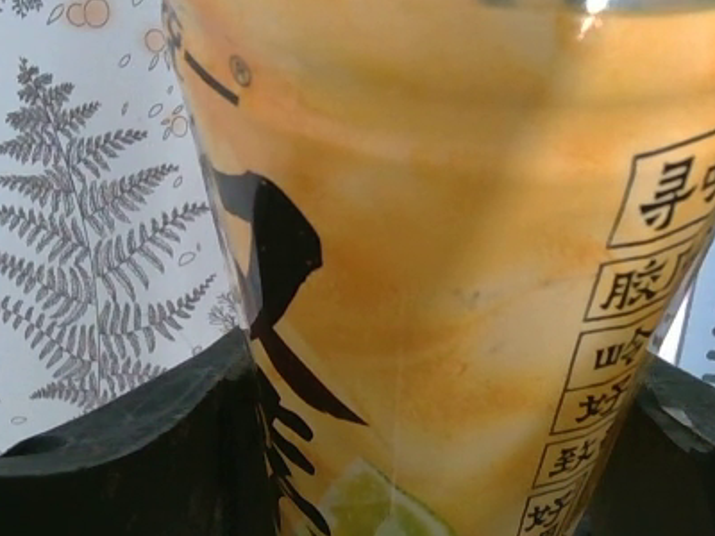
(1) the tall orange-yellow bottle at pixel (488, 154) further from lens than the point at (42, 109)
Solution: no
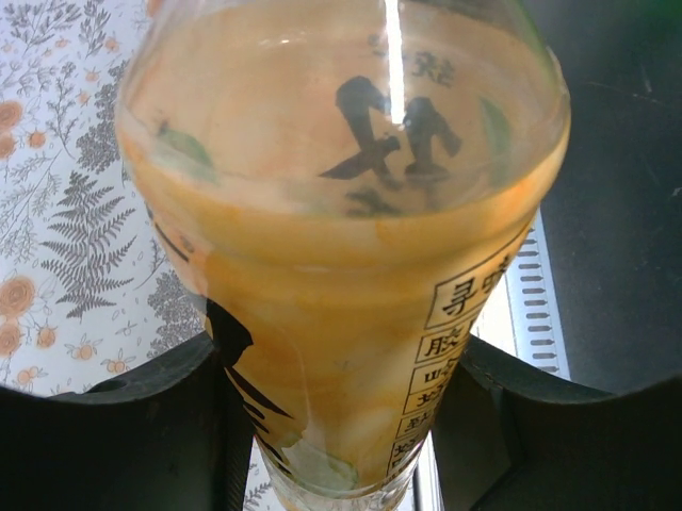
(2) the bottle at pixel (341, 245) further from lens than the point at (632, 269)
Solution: no
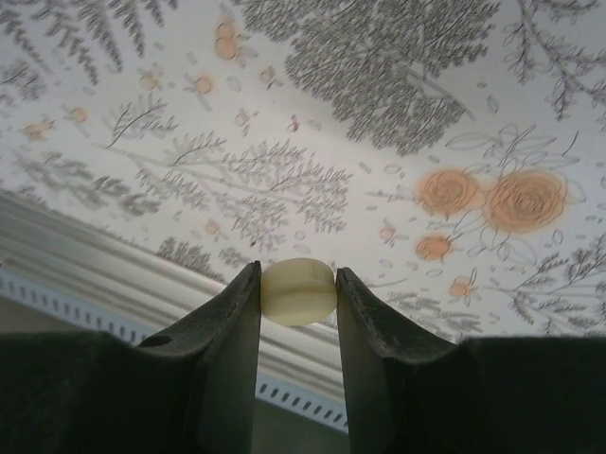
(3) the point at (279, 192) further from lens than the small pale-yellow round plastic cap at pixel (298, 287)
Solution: yes
